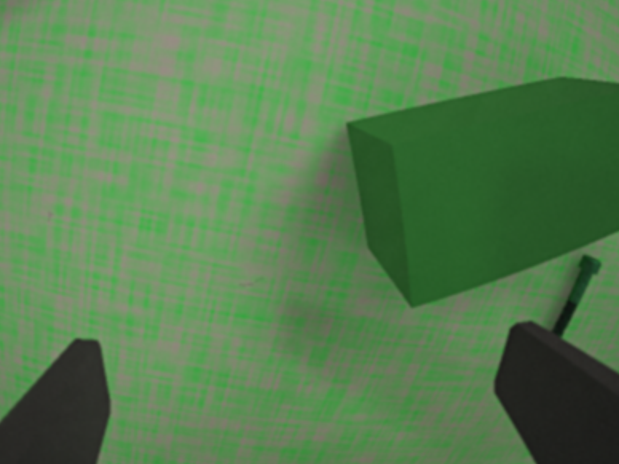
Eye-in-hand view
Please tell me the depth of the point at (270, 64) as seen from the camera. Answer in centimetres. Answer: Approximately 11.8cm
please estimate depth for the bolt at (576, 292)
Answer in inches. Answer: Approximately 6.4in
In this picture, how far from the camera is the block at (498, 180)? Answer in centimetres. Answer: Approximately 10.0cm
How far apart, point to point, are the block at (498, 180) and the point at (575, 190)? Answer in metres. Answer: Approximately 0.027m
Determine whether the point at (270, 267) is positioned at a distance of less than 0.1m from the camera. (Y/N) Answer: N
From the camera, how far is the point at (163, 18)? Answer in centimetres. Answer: Approximately 10.8cm
